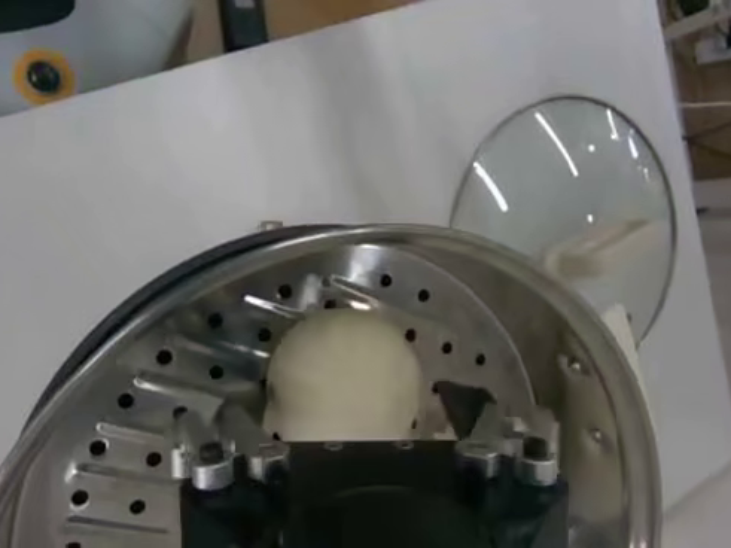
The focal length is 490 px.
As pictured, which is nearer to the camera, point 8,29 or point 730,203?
point 8,29

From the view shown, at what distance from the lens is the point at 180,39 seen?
2.761ft

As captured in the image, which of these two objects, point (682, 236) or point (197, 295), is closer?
point (197, 295)

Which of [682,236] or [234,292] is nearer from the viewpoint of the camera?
[234,292]

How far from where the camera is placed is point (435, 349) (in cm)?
27.8

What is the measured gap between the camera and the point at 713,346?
612 mm

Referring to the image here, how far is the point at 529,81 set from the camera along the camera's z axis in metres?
0.478

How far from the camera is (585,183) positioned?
51.4 cm

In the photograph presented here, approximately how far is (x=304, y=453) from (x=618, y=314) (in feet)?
1.535

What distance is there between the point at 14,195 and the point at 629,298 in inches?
22.71

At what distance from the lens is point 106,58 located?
0.755 metres

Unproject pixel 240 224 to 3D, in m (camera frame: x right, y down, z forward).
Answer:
(-0.096, -0.038, 0.372)

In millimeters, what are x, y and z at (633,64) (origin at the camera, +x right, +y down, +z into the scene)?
(280, -219, 533)

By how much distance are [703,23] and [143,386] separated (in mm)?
1435

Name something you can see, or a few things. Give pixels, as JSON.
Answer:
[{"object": "bun", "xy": [344, 376]}]

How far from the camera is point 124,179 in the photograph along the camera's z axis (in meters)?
0.335

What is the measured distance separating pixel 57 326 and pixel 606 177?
0.523 meters

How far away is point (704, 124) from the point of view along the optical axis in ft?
4.183
